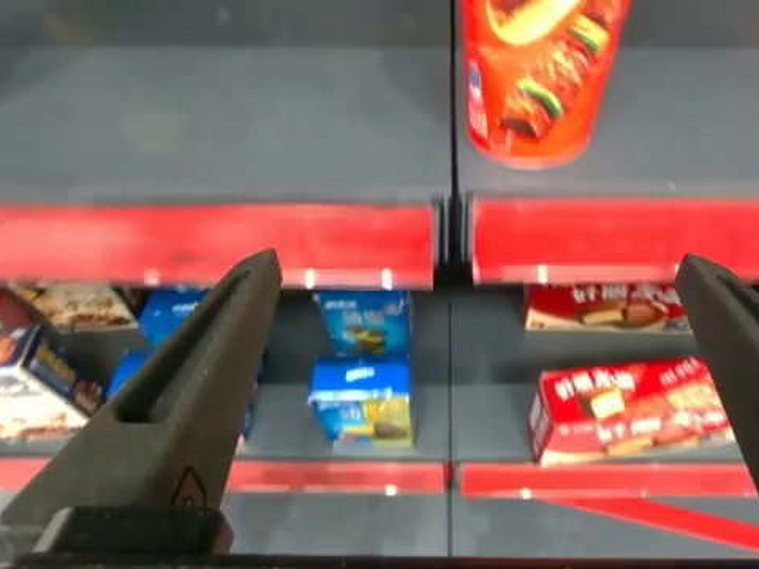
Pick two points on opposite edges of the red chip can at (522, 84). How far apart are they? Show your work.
True size ≈ 6.5 cm
Opposite edges: (467, 84), (604, 84)
Size in pixels = 604 - 467 = 137 px
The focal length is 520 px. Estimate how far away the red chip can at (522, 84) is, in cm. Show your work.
Distance = focal length · true size / size in pixels = 520 · 6.5 / 137 = 24.7 cm
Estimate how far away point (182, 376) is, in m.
0.086
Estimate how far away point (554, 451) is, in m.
0.554
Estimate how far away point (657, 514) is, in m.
0.790
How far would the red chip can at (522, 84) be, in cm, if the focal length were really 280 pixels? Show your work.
Distance = focal length · true size / size in pixels = 280 · 6.5 / 137 = 13.3 cm
